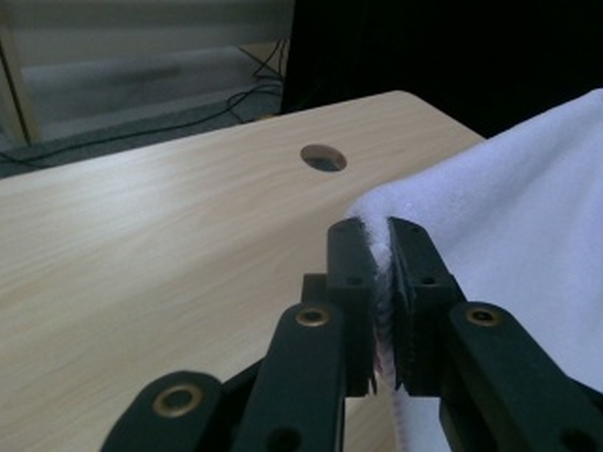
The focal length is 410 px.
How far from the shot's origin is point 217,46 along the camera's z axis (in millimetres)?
1621

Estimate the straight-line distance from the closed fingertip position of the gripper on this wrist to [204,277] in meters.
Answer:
0.199

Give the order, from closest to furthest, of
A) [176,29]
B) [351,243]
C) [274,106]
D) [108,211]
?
[351,243]
[108,211]
[176,29]
[274,106]

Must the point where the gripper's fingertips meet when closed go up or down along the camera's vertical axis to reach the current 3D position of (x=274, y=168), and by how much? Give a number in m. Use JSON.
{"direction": "up", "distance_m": 0.063}

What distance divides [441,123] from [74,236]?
457mm

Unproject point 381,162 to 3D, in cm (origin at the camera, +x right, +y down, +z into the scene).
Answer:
(8.8, -6.9, 44.4)

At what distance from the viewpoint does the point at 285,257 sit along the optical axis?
0.317 meters

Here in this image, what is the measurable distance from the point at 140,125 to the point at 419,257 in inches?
64.04

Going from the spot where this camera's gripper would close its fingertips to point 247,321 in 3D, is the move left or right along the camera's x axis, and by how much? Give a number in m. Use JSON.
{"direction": "left", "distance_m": 0.053}

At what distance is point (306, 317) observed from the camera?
0.233 ft

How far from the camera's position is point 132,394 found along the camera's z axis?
0.225m

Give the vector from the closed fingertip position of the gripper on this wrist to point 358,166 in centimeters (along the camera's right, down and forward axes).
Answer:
(4.2, -7.0, 31.6)

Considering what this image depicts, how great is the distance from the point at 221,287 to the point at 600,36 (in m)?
0.930

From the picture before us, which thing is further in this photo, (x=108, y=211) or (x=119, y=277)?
(x=108, y=211)

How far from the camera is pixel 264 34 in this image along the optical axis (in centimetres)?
174.9

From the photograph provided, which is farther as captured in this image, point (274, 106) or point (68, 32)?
point (274, 106)

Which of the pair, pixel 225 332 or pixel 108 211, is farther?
pixel 108 211

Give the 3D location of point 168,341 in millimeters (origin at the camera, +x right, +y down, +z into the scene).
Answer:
(-79, 69, 251)

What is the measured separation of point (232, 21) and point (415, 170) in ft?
4.659

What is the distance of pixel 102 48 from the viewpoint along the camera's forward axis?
132.7 centimetres

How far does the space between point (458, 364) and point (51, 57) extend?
1.490 meters

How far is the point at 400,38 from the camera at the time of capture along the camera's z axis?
4.074 feet

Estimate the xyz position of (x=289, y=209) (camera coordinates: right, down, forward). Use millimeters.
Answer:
(-10, -14, 357)

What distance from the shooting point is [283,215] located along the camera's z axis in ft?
1.152

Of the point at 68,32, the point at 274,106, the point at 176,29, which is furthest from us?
the point at 274,106

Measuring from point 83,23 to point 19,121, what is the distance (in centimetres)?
34.9

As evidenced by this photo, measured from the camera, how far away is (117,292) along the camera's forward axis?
0.269 metres
